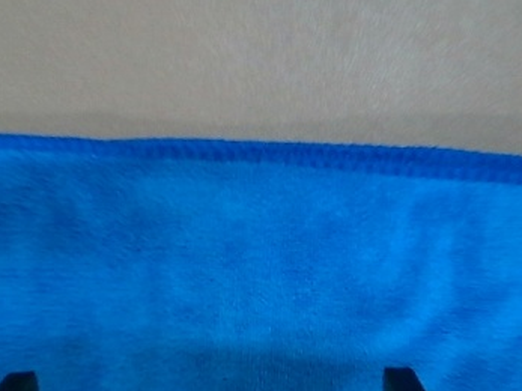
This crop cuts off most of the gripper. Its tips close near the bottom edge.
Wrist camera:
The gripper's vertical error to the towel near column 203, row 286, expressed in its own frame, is 2 centimetres up.
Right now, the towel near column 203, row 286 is 3 centimetres from the gripper tips.
